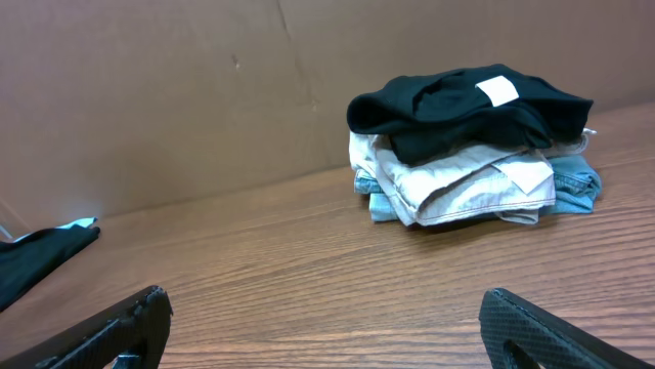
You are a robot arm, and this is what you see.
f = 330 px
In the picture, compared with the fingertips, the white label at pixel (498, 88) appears higher.
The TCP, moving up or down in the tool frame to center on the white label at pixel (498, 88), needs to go 2.0 centimetres up.
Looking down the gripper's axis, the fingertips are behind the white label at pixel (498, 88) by 27.0 centimetres.
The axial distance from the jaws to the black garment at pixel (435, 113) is 27.0 centimetres.
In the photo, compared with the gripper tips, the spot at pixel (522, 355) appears lower.
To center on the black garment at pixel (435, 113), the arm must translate right.
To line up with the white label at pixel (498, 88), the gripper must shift right.
